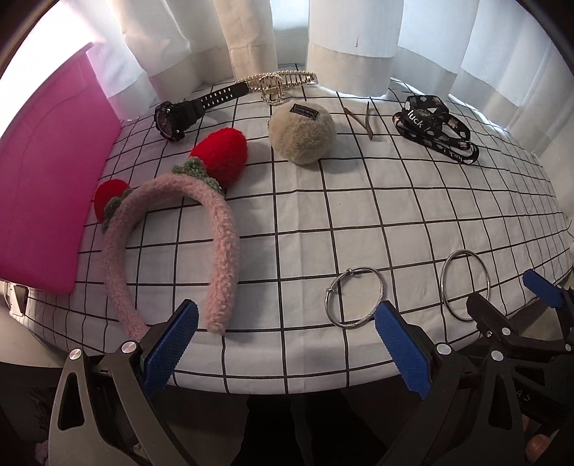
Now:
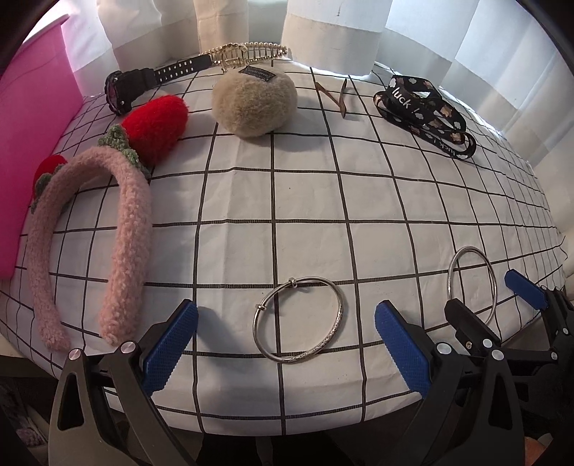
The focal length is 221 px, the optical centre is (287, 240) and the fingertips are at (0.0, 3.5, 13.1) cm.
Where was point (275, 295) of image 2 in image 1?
[338, 281]
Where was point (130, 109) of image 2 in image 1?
[185, 136]
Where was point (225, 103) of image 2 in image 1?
[285, 139]
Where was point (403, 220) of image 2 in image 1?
[422, 221]
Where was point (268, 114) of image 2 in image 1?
[319, 147]
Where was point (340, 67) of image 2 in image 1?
[362, 92]
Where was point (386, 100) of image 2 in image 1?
[403, 121]
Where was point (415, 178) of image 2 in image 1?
[429, 187]
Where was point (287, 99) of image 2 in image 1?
[331, 133]
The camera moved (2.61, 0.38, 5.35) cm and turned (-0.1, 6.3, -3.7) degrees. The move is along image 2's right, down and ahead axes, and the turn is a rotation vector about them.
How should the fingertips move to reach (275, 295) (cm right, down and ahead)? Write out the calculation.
In image 1: (338, 281)
Lens distortion: too large to triangulate
Depth by eye: about 11.9 cm
Right of the camera = (x - centre x) * depth / focal length = (275 - 287) * 11.9 / 221 = -0.6 cm
Down from the camera = (y - centre y) * depth / focal length = (295 - 240) * 11.9 / 221 = 3.0 cm
Offset = (right, down, depth) - fingertips = (-0.6, 3.0, 11.9) - (0.0, 3.5, 13.1) = (-0.6, -0.5, -1.2) cm
Between the fingers? yes
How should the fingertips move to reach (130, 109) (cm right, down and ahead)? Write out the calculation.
In image 1: (185, 136)
Lens distortion: too large to triangulate
Depth by eye: about 16.0 cm
Right of the camera: about -16.9 cm
Down from the camera: about -14.1 cm
Offset = (right, down, depth) - fingertips = (-16.9, -14.1, 16.0) - (0.0, 3.5, 13.1) = (-16.9, -17.6, 2.9) cm
Between the fingers? no
